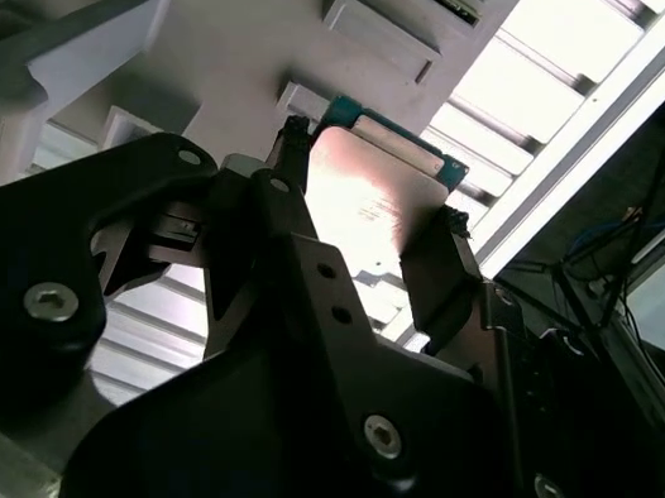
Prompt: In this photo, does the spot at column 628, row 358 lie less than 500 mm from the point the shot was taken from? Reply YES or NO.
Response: NO

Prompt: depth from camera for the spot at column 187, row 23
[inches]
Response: Somewhere near 9.3 in.

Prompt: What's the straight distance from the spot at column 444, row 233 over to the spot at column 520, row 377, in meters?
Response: They're about 0.060 m apart.

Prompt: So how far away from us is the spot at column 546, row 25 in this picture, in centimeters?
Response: About 24.1 cm from the camera.

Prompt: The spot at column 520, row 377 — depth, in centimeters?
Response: 8.8 cm from the camera.

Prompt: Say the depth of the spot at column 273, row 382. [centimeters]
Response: I'd say 7.3 cm.

